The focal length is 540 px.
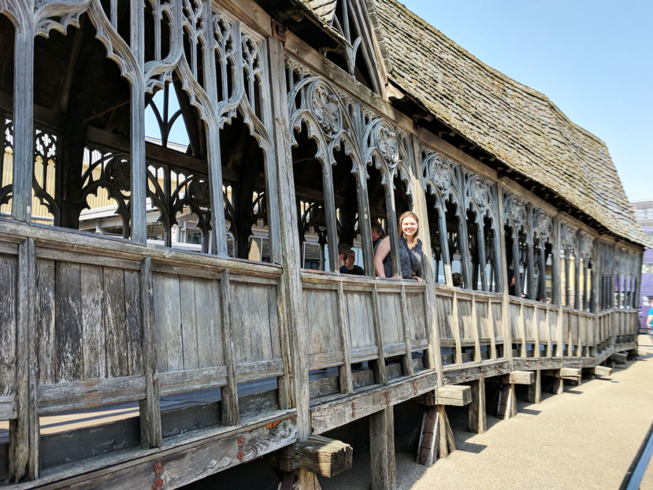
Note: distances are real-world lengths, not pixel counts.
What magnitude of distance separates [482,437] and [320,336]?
5.33m

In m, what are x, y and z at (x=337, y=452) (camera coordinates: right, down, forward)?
(0.09, 1.74, 4.50)

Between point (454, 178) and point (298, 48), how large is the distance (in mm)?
4259

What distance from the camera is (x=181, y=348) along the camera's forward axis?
12.2ft

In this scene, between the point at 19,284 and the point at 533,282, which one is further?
the point at 533,282

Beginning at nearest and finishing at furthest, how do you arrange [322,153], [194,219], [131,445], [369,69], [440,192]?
[131,445], [322,153], [369,69], [440,192], [194,219]

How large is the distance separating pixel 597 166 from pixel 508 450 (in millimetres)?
15806

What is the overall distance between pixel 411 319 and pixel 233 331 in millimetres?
3674

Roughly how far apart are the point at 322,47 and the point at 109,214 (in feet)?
33.1

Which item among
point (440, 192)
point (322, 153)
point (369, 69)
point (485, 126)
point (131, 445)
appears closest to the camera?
point (131, 445)

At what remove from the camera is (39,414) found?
2738 mm

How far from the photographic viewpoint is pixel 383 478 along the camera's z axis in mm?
6430

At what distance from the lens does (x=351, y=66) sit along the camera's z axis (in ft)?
21.1

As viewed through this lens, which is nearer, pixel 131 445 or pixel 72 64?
pixel 131 445

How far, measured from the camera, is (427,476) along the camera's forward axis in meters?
7.11

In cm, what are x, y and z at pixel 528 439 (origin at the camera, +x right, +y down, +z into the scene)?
(344, 331, 914)

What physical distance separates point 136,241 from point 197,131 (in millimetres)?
5051

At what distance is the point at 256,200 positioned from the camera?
9.13 meters

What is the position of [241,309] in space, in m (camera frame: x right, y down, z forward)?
(-0.69, 0.52, 4.35)

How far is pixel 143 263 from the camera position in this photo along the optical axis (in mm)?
3438

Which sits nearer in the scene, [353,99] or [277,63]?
[277,63]

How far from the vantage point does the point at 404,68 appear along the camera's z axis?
826cm

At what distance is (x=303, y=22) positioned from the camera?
5.39 metres
